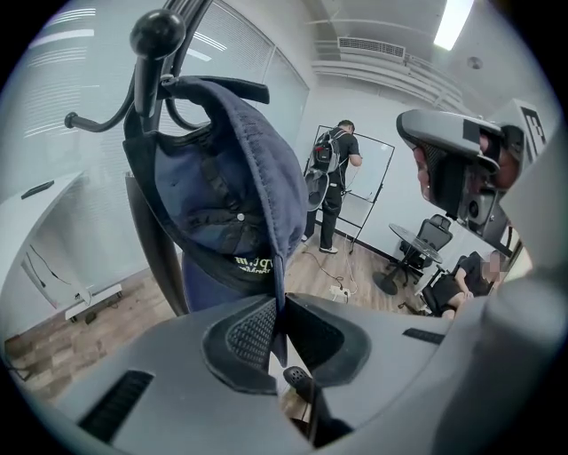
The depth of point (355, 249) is 6.3ft.
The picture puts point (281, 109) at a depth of 4.6ft.
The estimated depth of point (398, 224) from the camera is 5.5ft.
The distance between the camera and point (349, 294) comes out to 3.9ft.
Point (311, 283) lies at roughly 4.1ft from the camera.
